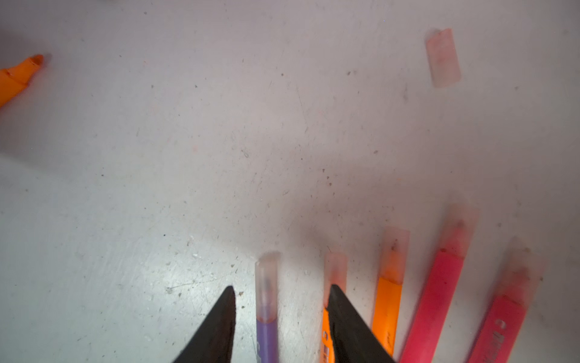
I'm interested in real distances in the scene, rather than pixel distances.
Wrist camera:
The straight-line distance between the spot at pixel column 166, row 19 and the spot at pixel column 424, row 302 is 287 mm.
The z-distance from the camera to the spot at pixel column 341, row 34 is 165 mm.
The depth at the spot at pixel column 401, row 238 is 144 mm.
